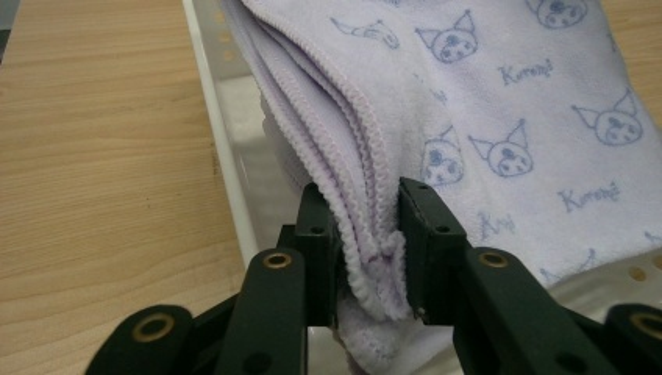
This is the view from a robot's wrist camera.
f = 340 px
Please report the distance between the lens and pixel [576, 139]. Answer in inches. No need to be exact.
approximately 6 in
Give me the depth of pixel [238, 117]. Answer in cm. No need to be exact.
approximately 26 cm
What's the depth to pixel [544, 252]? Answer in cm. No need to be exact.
approximately 13 cm
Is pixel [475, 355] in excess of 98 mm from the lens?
no
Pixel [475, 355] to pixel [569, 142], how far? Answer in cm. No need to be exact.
approximately 13 cm
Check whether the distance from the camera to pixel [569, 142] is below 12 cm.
no
